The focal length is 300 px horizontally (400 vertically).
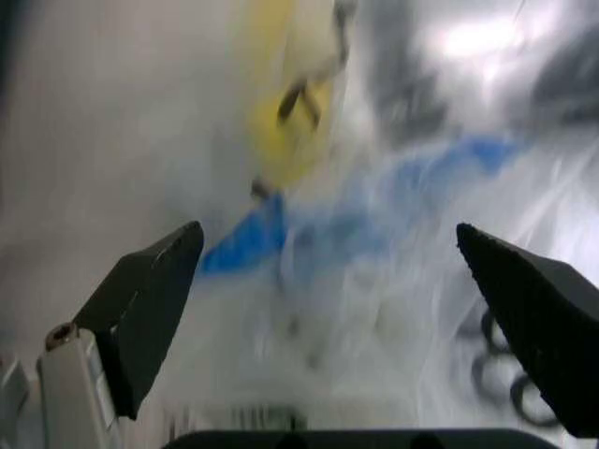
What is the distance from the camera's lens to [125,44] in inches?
11.17

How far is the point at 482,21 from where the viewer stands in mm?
205

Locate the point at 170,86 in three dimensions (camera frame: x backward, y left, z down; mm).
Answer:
(-272, 114, -96)

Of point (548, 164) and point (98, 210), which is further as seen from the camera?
point (98, 210)

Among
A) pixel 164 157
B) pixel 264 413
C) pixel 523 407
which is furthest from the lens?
pixel 164 157

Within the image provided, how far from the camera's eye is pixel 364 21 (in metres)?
0.236

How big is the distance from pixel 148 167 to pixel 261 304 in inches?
5.39

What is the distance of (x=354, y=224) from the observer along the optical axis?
0.214 metres

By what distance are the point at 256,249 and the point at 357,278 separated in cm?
7.8

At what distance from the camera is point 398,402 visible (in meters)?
0.182

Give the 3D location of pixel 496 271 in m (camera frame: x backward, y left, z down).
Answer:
(-0.099, -0.066, 0.011)

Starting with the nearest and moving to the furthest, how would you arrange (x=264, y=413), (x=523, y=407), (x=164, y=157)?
(x=523, y=407), (x=264, y=413), (x=164, y=157)

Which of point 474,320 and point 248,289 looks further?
point 248,289

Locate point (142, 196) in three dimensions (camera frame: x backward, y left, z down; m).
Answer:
(-0.260, 0.132, -0.020)

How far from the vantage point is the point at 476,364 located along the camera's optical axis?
0.567ft

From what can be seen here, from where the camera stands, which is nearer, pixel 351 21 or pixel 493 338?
pixel 493 338

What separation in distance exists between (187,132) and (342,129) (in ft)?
0.437

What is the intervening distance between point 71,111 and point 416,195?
0.988 ft

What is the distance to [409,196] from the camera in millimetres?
204

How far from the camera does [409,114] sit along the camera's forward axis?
0.213 meters

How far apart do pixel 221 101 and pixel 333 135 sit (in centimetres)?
10.2

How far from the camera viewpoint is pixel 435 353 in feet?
0.596

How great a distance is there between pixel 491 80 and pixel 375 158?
8.1 centimetres
